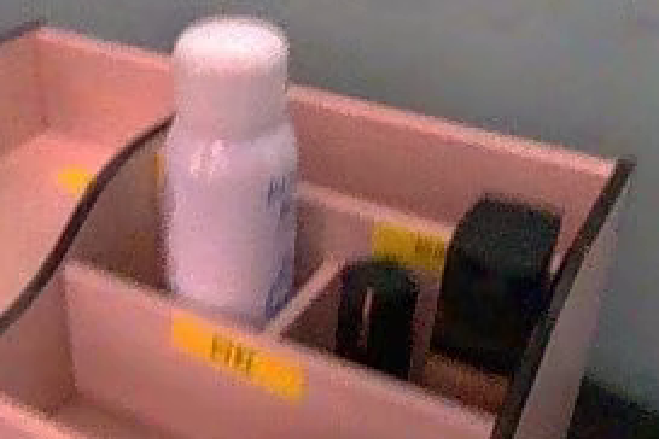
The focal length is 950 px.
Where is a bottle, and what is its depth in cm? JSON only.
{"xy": [230, 145], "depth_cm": 29.4}
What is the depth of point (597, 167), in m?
0.33
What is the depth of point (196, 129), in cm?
29.5
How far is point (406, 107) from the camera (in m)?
0.45
